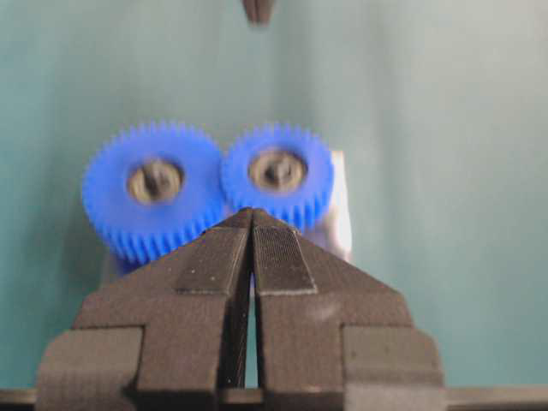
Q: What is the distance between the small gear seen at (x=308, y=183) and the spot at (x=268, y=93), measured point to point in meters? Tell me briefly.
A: About 0.151 meters.
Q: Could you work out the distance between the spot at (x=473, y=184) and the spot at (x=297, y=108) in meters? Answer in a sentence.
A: It's about 0.137 meters.
